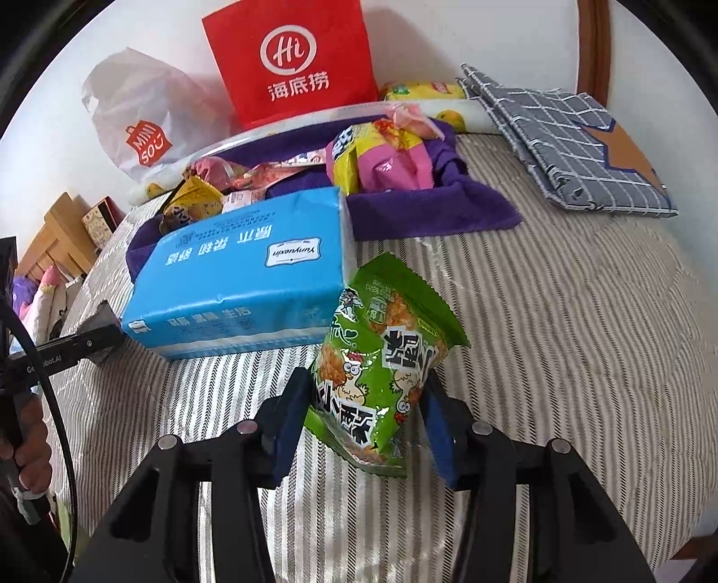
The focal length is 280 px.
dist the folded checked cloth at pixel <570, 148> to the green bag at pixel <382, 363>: 13.7 inches
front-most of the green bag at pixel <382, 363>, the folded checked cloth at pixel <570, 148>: the green bag
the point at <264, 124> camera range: 14.0 inches
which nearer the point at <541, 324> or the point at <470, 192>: the point at <541, 324>
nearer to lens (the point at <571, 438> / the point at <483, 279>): the point at <571, 438>
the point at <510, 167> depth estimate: 10.1 inches
